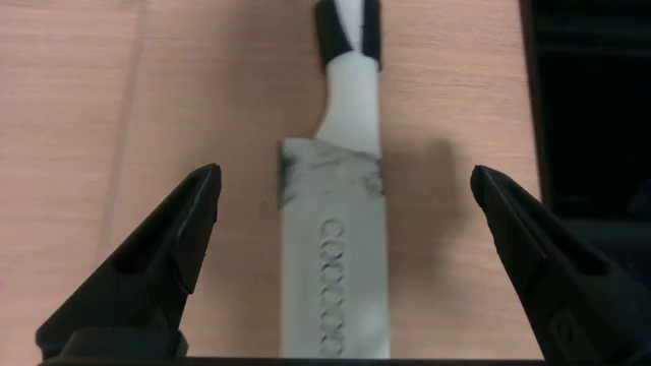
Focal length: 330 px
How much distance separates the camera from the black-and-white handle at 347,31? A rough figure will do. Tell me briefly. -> Looks like 17 cm.
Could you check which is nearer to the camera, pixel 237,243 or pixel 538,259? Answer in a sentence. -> I'd say pixel 538,259.
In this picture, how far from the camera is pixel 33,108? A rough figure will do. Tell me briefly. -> Maybe 18 cm.
